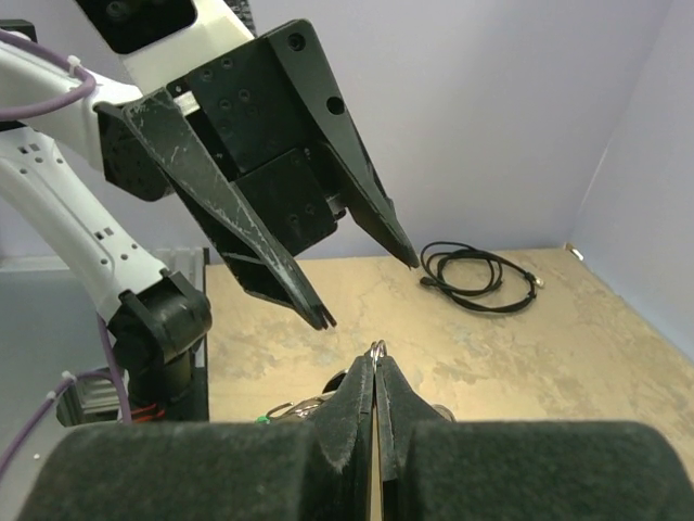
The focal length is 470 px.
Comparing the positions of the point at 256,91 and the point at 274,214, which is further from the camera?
the point at 274,214

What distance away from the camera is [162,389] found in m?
0.507

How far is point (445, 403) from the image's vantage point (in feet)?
1.908

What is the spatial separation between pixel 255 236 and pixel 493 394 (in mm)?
501

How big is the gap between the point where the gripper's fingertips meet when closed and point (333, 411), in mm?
55

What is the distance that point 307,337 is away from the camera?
660mm

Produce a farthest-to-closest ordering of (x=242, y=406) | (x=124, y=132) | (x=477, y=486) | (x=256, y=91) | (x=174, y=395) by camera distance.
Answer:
(x=242, y=406) → (x=174, y=395) → (x=124, y=132) → (x=256, y=91) → (x=477, y=486)

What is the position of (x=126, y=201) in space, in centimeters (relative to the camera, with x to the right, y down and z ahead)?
(-33.4, -9.0, 74.0)

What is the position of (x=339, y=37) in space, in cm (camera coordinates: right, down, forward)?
(-0.9, -31.1, 66.2)

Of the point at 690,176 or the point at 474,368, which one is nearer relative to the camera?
the point at 474,368

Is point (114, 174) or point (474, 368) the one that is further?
point (474, 368)

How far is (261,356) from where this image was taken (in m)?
0.623

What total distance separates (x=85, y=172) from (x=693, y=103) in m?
0.931

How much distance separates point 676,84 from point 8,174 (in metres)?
0.915

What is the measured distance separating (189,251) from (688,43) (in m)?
0.872

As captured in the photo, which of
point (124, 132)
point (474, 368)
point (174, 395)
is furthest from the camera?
point (474, 368)

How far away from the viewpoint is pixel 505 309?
74.0 cm

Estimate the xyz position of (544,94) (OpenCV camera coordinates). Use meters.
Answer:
(0.339, -0.283, 0.783)

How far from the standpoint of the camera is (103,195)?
28.64 inches

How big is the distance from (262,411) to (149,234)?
0.381 meters

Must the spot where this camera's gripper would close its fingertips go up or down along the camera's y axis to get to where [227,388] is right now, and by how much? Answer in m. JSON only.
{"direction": "down", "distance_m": 0.126}

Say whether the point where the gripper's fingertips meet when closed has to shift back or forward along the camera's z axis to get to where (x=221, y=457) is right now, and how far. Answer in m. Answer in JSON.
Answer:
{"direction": "back", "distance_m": 0.114}

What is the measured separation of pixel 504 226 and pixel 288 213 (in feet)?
2.485

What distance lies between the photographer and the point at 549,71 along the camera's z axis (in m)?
0.762

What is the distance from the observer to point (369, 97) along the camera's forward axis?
71.8 cm

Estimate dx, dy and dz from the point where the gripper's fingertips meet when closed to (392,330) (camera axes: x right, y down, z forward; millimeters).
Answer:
(57, 74, 539)

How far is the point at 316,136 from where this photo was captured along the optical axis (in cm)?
22.1
